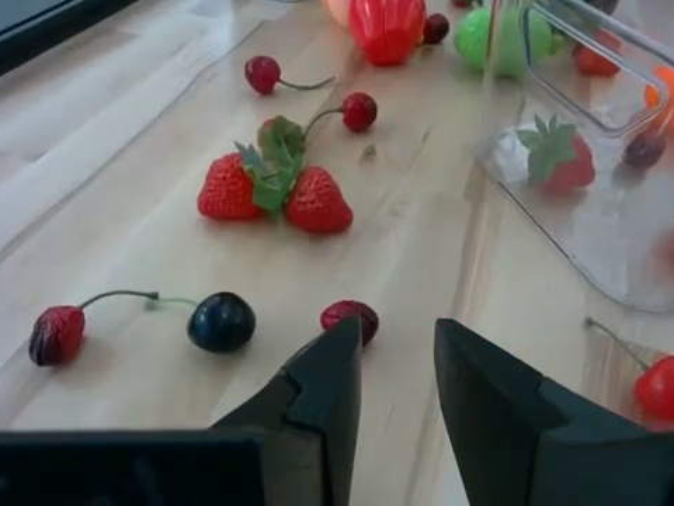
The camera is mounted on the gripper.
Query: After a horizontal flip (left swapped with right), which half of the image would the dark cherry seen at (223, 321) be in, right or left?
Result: right
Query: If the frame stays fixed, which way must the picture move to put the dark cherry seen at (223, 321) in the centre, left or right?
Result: right
